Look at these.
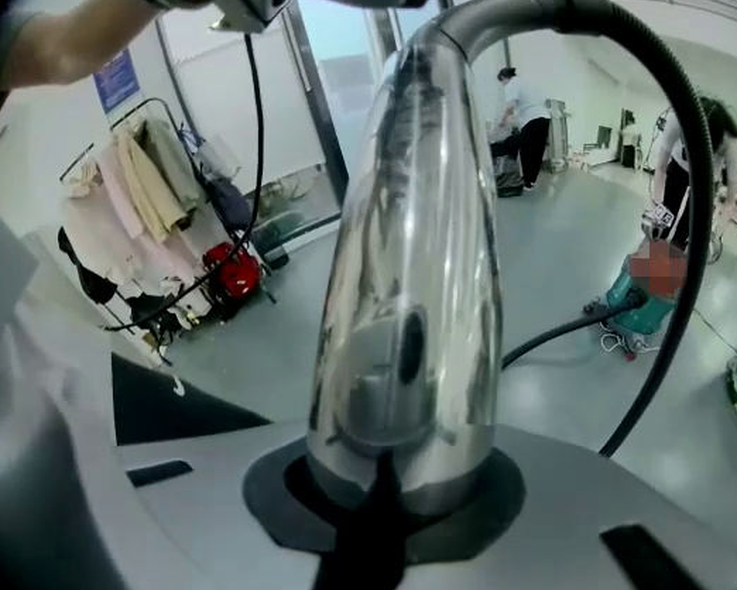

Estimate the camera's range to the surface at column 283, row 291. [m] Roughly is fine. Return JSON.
{"answer_m": 1.6}
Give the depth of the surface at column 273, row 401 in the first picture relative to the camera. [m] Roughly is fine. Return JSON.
{"answer_m": 0.9}
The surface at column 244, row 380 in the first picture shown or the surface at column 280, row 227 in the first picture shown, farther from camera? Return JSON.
{"answer": "surface at column 280, row 227 in the first picture shown"}
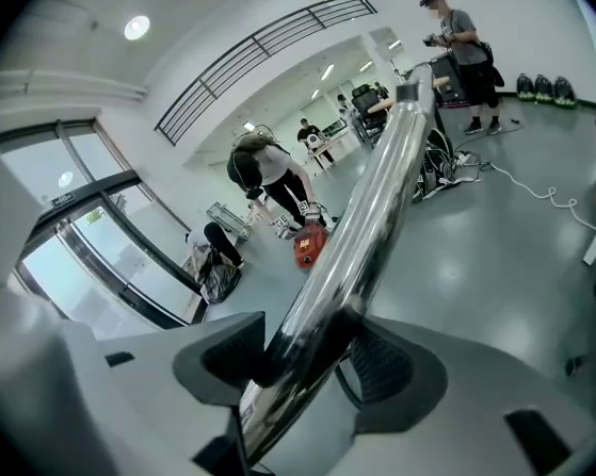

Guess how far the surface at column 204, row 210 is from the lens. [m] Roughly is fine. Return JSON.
{"answer_m": 3.4}
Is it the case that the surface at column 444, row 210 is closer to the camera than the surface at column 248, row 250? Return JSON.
{"answer": true}
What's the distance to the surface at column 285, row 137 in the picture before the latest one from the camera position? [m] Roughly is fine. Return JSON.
{"answer_m": 1.6}
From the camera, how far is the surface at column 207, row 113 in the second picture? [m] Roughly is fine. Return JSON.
{"answer_m": 2.9}
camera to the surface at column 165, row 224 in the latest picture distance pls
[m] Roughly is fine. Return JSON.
{"answer_m": 2.6}
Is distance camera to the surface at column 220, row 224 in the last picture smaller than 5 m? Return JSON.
{"answer": true}
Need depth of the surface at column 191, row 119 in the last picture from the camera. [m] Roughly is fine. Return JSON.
{"answer_m": 3.0}
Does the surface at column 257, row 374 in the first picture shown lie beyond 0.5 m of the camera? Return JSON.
{"answer": true}
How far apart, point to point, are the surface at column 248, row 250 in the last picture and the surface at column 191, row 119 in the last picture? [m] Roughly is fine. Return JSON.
{"answer_m": 3.5}
